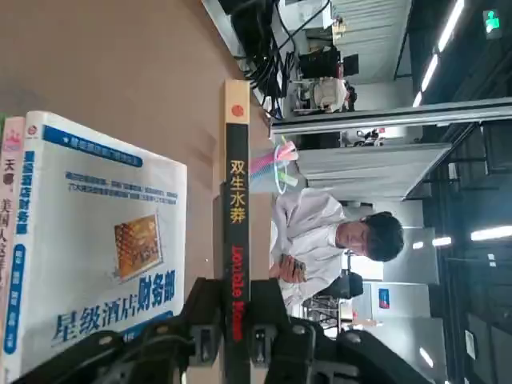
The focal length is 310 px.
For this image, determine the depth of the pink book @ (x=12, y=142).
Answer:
Measured from the camera, the pink book @ (x=12, y=142) is 187 mm away.
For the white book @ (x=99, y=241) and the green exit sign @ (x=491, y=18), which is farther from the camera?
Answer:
Of the white book @ (x=99, y=241) and the green exit sign @ (x=491, y=18), the one farther from the camera is the green exit sign.
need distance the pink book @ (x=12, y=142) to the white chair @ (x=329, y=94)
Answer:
The actual distance between the pink book @ (x=12, y=142) and the white chair @ (x=329, y=94) is close to 5191 mm.
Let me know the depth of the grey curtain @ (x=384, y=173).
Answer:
The grey curtain @ (x=384, y=173) appears at a camera distance of 5192 mm.
